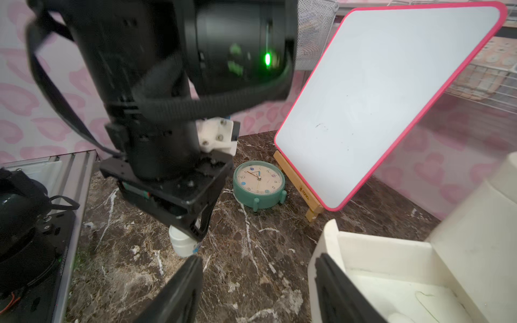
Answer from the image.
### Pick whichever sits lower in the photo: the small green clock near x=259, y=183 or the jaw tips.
the jaw tips

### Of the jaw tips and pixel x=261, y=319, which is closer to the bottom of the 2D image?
pixel x=261, y=319

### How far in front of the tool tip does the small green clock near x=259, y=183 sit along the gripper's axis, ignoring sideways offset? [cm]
29.4 cm

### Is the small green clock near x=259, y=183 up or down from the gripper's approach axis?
down

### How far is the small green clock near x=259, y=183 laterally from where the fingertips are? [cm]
0.4 cm to the right

